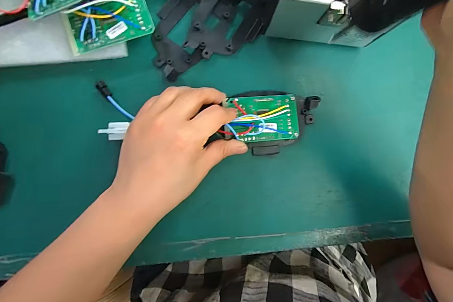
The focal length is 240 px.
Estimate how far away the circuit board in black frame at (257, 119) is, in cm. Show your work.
Edges: (207, 143), (320, 98)
Real size: about 13.3 cm
Size in the image = sqrt((320 - 207)^2 + (143 - 98)^2) = 122 px
Distance from the camera = focal length * real size / size in the image = 240 * 13.3 / 122 = 26.2 cm
